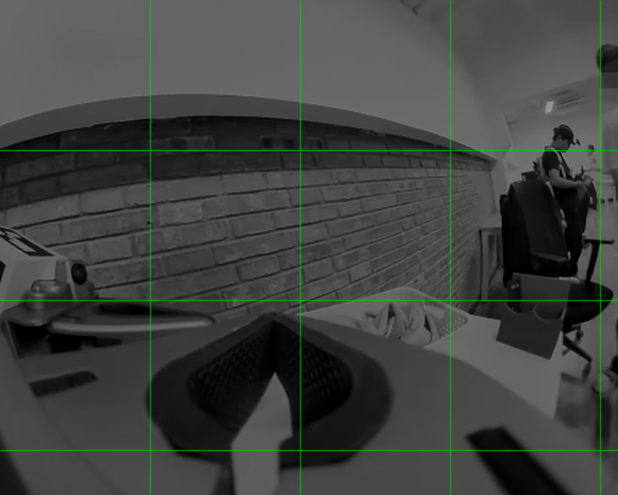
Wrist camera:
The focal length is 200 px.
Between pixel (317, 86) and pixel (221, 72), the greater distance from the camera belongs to pixel (317, 86).
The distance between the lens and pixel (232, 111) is 40 centimetres.
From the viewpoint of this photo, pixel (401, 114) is 66 centimetres away.
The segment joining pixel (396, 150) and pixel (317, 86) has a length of 56 centimetres.
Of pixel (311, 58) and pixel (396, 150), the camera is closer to pixel (311, 58).
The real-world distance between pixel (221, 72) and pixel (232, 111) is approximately 10 centimetres.
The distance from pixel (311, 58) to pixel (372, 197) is 53 centimetres.
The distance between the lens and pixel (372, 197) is 76 centimetres.
